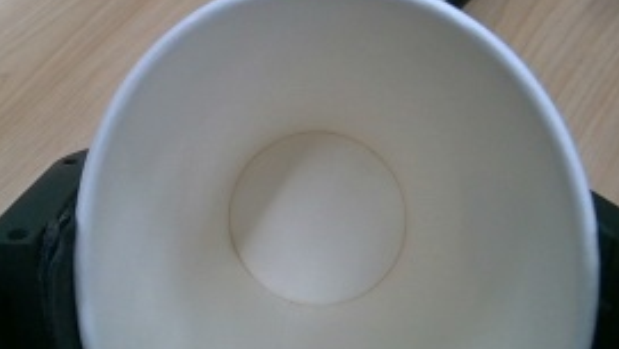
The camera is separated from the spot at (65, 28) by 8.6 in.
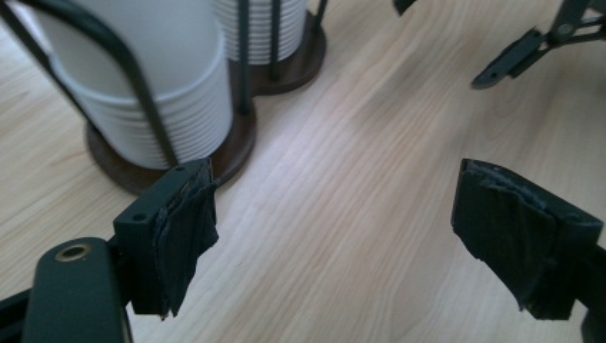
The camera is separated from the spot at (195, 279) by 6.8 in.
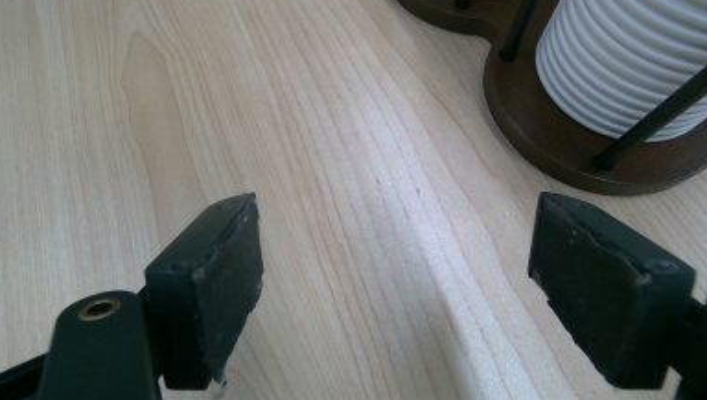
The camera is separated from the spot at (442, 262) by 6.2 in.
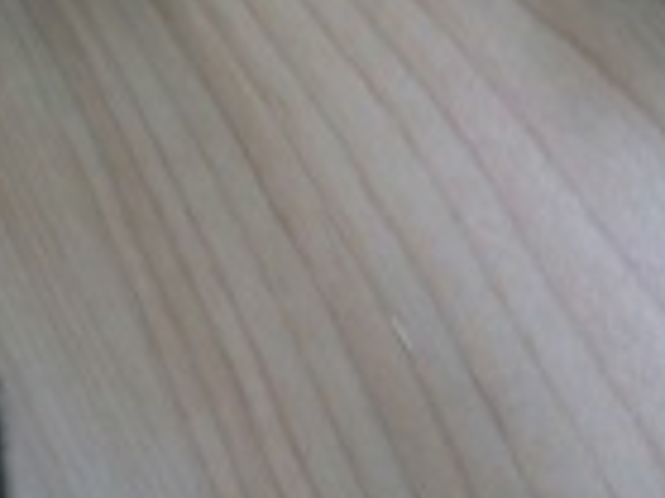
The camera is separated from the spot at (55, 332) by 6.4 in.
